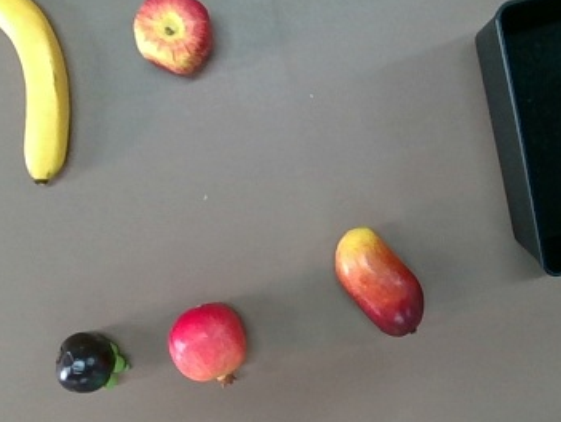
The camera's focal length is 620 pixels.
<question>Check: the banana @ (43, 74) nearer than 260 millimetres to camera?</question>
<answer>nope</answer>
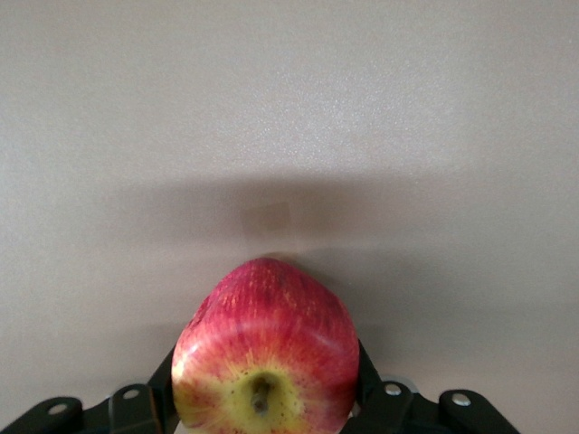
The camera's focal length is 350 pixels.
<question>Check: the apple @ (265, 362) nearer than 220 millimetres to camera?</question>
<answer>yep</answer>
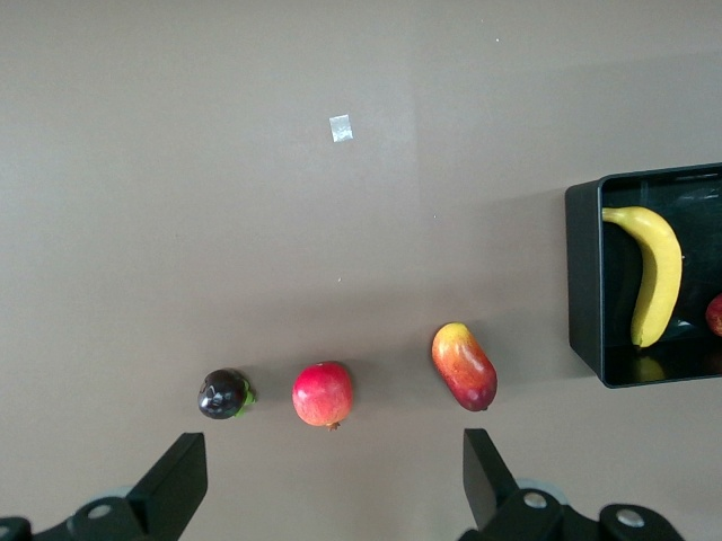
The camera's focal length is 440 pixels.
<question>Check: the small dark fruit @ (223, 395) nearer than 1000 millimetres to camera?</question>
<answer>yep</answer>
